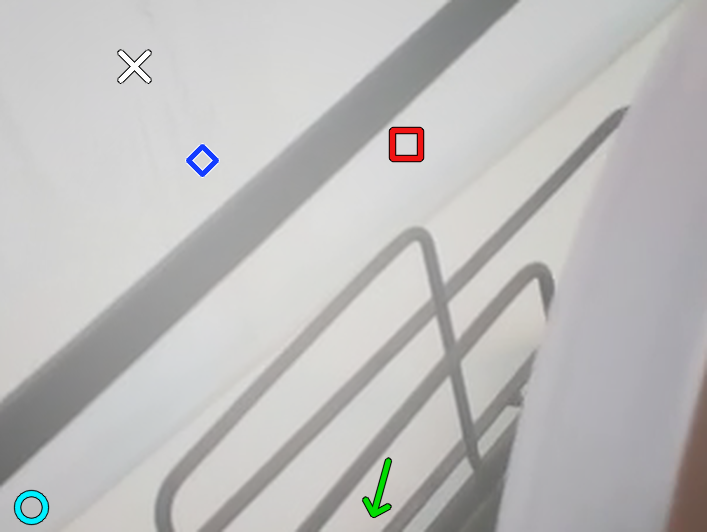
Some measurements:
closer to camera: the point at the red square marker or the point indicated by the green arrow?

The point indicated by the green arrow

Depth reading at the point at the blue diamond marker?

41.3 cm

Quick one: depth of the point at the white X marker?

38.9 cm

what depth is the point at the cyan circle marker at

39.2 cm

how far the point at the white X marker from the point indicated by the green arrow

13.8 cm

